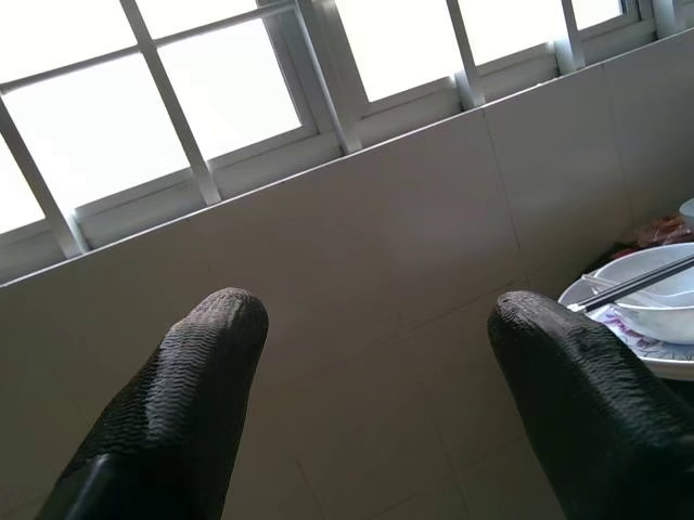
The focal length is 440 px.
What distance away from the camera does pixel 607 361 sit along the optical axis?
6.8cm

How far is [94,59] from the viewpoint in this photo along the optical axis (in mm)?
493

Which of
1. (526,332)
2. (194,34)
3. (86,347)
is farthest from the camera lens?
(194,34)

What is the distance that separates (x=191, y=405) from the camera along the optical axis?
0.211ft

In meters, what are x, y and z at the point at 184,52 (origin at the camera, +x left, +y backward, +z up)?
(0.196, -0.519, 0.247)

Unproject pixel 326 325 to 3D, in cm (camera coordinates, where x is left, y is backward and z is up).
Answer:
(2.7, -51.9, -7.7)

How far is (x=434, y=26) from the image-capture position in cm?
59.5

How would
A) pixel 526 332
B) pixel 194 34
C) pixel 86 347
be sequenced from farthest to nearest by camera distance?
1. pixel 194 34
2. pixel 86 347
3. pixel 526 332

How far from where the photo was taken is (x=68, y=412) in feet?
1.50

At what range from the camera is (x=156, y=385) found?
0.07 metres

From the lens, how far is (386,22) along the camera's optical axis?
0.58m

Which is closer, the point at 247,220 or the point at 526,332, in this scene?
the point at 526,332

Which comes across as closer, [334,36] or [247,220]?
[247,220]

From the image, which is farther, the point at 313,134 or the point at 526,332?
the point at 313,134

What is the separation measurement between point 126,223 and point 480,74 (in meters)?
0.51

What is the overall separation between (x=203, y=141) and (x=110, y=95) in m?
0.11

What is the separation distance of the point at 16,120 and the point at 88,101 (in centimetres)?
7.6

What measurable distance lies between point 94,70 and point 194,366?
0.56 metres

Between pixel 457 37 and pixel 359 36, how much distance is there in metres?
0.13

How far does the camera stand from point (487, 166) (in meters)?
0.55

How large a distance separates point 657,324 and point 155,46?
22.63 inches

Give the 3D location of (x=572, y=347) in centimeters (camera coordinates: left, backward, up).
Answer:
(-3.7, -7.2, -1.4)

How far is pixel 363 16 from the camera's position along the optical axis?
1.864 ft
